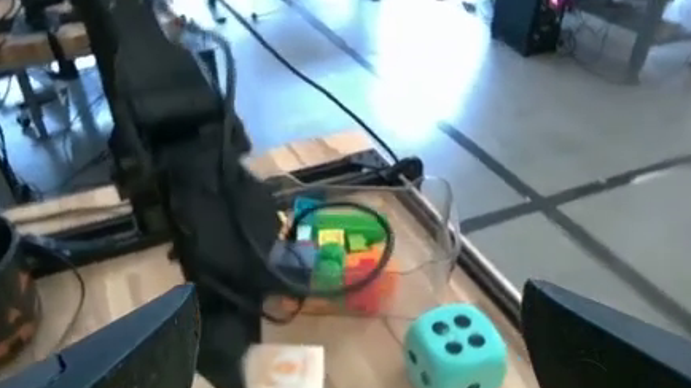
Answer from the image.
What is the distance between the camera and pixel column 188, row 50?
A: 0.41 metres
B: 0.77 metres
Answer: A: 0.41 metres
the depth at pixel column 628, row 140?
A: 1.70 metres
B: 4.34 metres
C: 2.72 metres
Answer: C: 2.72 metres
How long would a straight line from pixel column 629, row 258 to pixel column 628, row 140 be?
A: 0.50 metres
B: 0.26 metres
C: 0.96 metres
Answer: C: 0.96 metres
Which has the lower depth value, pixel column 690, row 280 or pixel column 556, row 207?
A: pixel column 556, row 207
B: pixel column 690, row 280
Answer: B: pixel column 690, row 280
